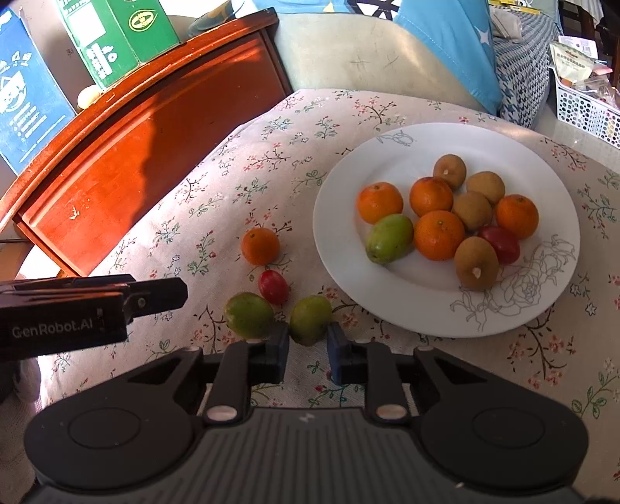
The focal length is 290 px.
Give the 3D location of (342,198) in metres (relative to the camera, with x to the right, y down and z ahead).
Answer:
(0.030, -0.050, 0.225)

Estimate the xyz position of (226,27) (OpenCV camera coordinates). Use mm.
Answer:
(-108, -320, 290)

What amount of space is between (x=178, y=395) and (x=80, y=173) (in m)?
0.357

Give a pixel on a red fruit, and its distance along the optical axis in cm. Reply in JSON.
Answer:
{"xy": [273, 287], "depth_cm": 19.3}

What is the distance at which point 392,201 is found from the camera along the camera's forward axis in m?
0.185

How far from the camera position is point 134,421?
47 mm

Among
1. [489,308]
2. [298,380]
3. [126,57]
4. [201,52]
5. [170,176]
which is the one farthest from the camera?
[170,176]

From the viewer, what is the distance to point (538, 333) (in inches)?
4.96

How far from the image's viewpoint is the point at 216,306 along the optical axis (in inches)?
8.60

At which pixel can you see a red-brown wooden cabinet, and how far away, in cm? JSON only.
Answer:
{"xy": [127, 163], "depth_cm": 31.3}

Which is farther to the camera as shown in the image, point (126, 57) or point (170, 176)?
point (170, 176)

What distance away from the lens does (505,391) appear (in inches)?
2.18

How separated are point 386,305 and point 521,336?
88 mm

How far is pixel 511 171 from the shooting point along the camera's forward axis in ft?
0.610

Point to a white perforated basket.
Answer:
(585, 107)

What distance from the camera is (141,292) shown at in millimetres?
134

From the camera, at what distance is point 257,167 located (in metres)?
0.322

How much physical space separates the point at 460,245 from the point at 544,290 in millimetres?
62

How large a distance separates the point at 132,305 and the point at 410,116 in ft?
1.022

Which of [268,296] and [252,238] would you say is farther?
[252,238]

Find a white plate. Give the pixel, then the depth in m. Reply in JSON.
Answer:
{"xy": [349, 247], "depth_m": 0.196}
